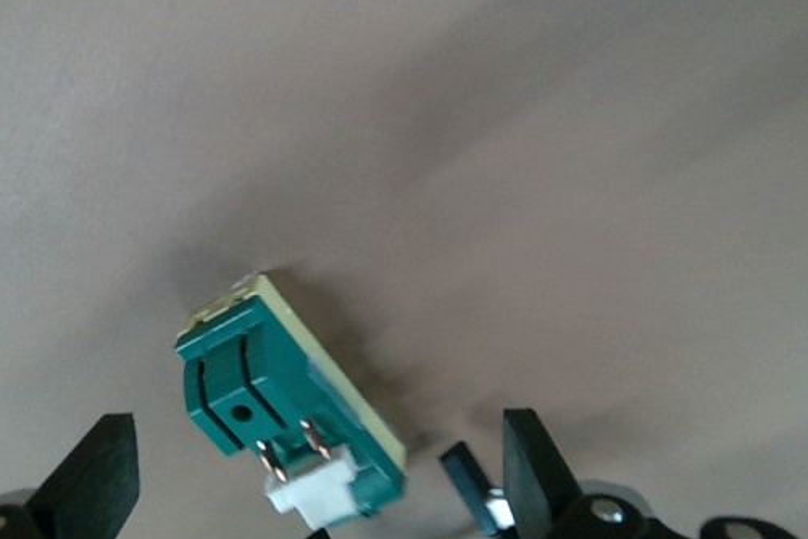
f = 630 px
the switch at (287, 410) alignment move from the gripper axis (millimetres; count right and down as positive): [-17, 34]
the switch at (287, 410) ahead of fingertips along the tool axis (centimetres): 8
